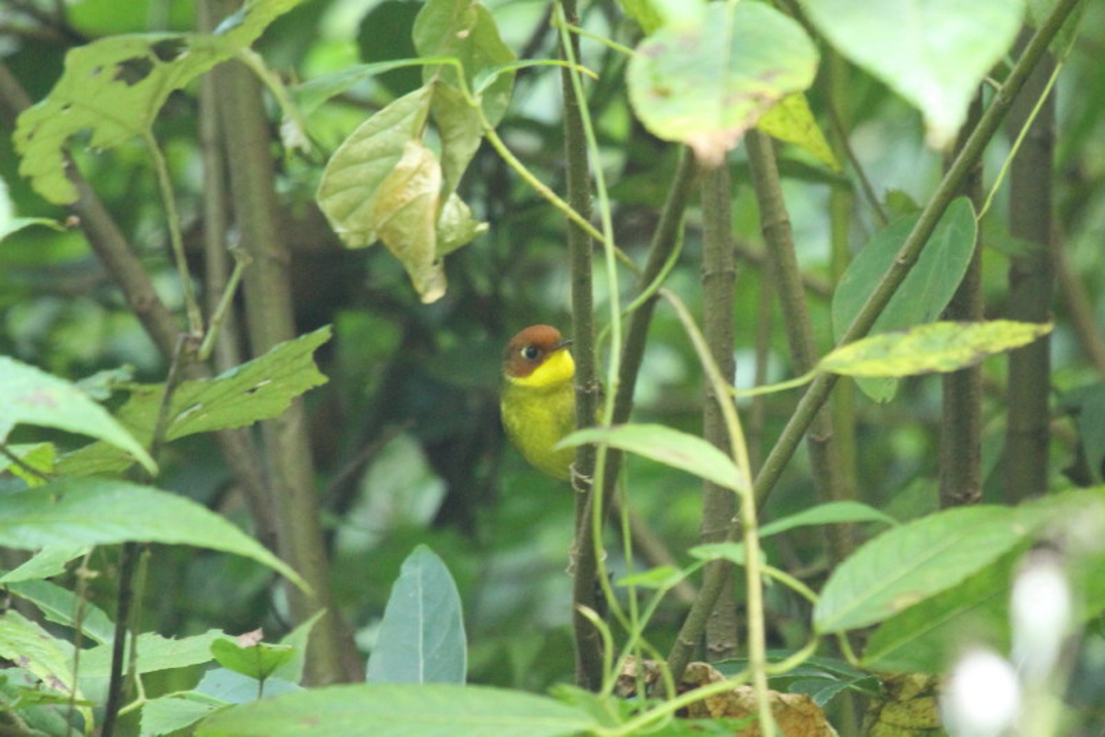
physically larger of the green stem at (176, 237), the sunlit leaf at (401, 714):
The sunlit leaf
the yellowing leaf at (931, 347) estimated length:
10 cm
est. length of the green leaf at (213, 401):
14 cm
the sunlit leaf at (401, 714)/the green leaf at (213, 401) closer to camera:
The sunlit leaf
